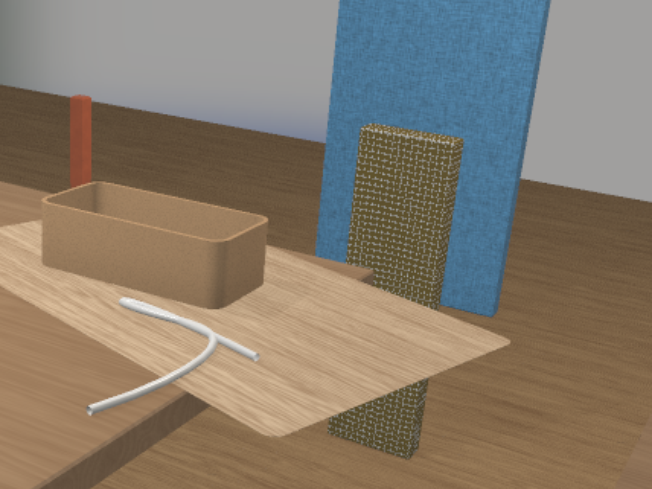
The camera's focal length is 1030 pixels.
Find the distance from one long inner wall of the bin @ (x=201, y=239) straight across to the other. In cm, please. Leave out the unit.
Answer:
9.4
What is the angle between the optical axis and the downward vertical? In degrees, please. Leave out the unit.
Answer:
72
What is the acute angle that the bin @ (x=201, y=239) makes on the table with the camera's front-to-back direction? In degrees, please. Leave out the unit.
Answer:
67
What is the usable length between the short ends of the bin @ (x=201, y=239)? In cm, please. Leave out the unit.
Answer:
20.1
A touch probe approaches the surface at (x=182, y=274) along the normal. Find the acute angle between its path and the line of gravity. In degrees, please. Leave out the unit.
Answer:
90
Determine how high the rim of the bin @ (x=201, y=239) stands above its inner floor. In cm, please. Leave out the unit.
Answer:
6.0
